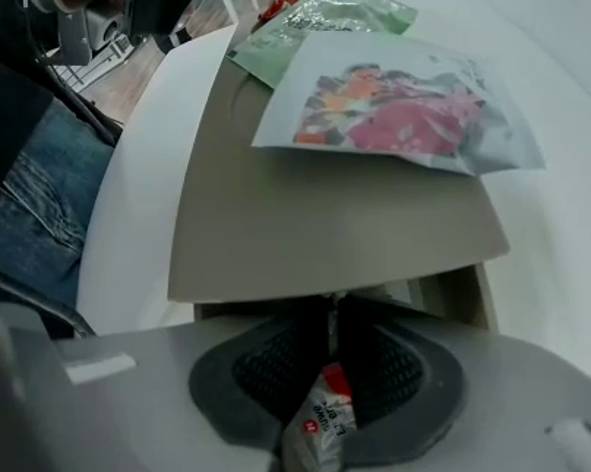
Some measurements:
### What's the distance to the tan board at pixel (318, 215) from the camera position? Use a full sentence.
In this image, the depth of the tan board at pixel (318, 215) is roughly 7.4 cm.

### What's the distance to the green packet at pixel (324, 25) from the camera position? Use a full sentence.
In this image, the depth of the green packet at pixel (324, 25) is roughly 9.0 cm.

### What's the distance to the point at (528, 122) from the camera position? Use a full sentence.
In this image, the depth of the point at (528, 122) is roughly 10.8 cm.

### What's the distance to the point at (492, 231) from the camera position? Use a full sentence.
In this image, the depth of the point at (492, 231) is roughly 5.4 cm.

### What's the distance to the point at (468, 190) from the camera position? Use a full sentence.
In this image, the depth of the point at (468, 190) is roughly 6.0 cm.

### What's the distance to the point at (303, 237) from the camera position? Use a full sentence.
In this image, the depth of the point at (303, 237) is roughly 7.3 cm.

